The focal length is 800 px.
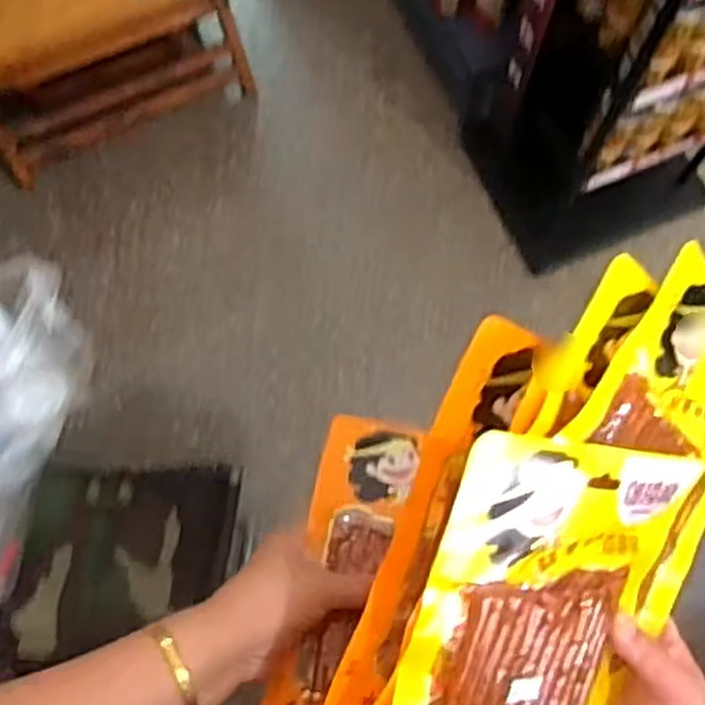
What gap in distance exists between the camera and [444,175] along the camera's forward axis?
5.154ft

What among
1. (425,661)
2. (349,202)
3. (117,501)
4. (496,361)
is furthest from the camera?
(349,202)

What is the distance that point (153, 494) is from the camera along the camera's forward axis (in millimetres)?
1121

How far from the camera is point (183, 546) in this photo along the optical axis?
3.673 feet

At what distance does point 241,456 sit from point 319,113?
0.696 metres

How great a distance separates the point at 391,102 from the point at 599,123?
1.692 feet

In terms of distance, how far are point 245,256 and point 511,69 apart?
57.1 centimetres

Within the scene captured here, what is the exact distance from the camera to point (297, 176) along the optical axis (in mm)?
1601

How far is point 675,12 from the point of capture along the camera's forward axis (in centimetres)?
96.6

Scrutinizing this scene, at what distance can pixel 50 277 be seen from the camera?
590 mm

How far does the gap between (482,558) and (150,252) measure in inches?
49.88

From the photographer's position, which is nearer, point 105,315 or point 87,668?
point 87,668

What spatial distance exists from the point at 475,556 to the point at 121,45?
4.012ft

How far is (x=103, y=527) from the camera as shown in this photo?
108.9 cm

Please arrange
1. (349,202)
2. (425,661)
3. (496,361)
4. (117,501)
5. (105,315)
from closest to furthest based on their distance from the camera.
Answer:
(425,661), (496,361), (117,501), (105,315), (349,202)

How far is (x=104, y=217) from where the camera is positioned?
1.533m

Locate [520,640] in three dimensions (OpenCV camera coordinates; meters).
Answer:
(0.079, 0.135, 0.375)

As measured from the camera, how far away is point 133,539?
1.101m

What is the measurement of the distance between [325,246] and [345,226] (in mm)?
66

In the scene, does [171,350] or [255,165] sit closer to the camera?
[171,350]

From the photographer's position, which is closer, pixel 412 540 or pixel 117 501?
pixel 412 540

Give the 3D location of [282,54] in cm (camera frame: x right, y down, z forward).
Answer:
(-13.9, -59.3, 160.5)

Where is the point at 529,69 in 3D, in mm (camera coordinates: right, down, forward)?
(283, -452, 1294)
